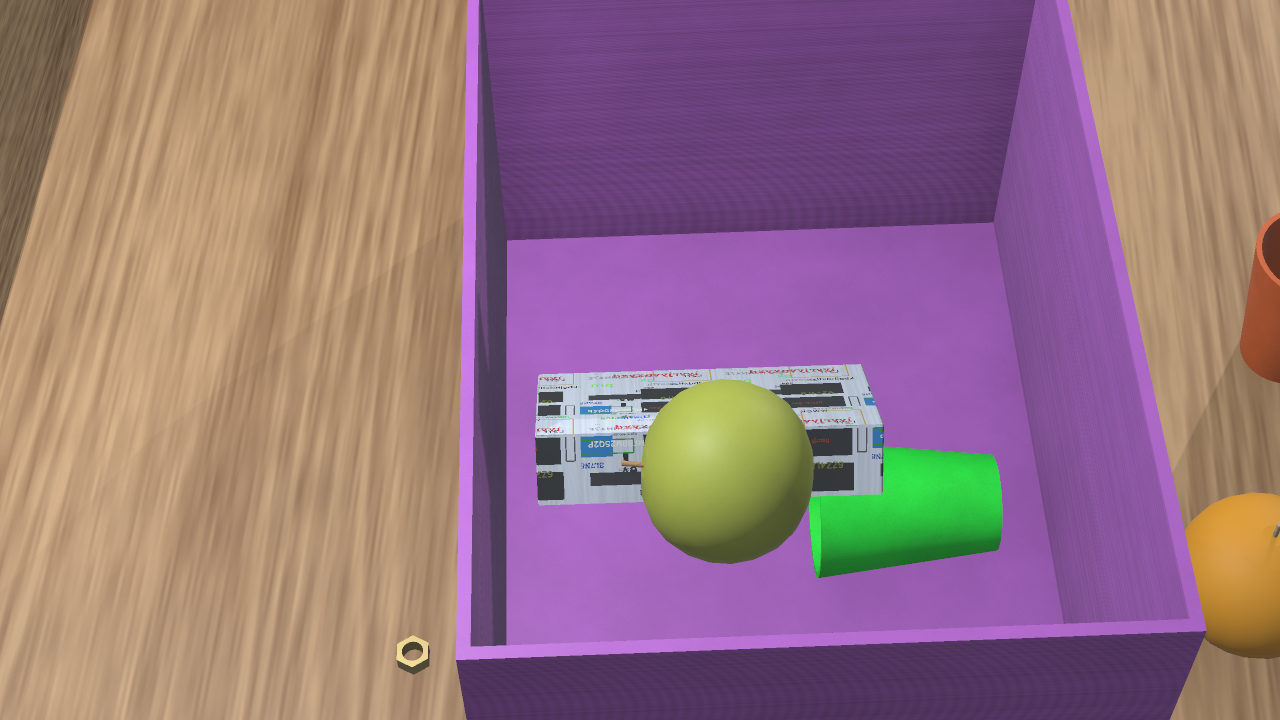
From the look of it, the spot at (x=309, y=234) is 1.257 m from the camera.
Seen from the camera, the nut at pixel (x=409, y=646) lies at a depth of 1.088 m.
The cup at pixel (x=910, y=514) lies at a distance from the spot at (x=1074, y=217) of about 0.169 m.
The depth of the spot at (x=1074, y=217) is 1.031 m.
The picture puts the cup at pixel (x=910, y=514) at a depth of 1.063 m.
